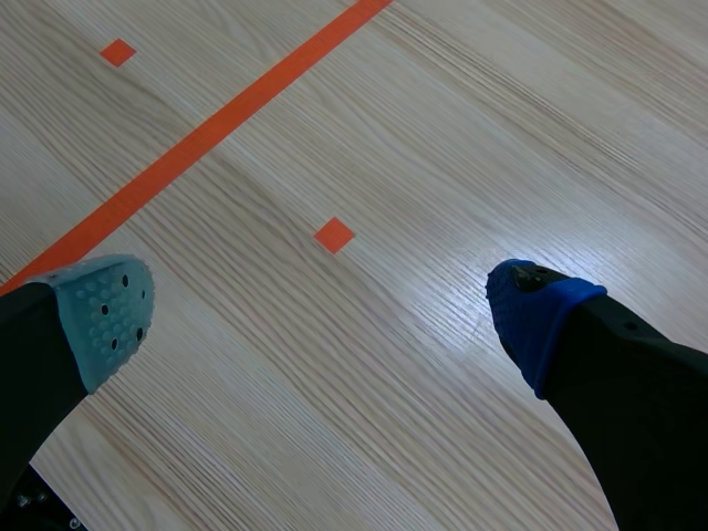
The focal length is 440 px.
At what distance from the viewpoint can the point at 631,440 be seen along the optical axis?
0.072 m

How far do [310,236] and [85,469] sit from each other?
0.597ft

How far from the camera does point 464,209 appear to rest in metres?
0.301

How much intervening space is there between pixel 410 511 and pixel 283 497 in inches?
2.76

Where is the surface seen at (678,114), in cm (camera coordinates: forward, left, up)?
(34.3, -25.5, 12.0)

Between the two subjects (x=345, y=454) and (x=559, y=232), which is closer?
(x=345, y=454)

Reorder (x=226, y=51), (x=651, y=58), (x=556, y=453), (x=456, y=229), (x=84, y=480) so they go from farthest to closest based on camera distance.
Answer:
(x=651, y=58) > (x=226, y=51) > (x=456, y=229) > (x=556, y=453) > (x=84, y=480)

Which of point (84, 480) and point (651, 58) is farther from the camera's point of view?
point (651, 58)

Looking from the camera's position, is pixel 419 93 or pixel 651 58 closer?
pixel 419 93

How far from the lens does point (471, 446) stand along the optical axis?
0.250 meters

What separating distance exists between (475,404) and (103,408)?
0.214m

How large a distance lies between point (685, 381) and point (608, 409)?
0.017 m

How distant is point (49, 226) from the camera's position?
274mm

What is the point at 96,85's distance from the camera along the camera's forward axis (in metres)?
0.312

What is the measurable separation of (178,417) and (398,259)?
0.531 ft

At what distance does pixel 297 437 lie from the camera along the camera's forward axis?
24.5 cm

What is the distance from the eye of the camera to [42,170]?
0.940ft

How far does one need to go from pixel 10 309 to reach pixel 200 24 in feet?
1.096

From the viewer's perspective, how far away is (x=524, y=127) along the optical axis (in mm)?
328

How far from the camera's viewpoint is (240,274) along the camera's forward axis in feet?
0.897

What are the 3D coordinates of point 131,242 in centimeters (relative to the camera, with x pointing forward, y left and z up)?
(27.5, 14.7, 1.3)

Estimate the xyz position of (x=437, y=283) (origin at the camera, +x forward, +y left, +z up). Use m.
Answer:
(0.281, -0.050, -0.013)

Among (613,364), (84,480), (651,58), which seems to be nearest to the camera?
(613,364)
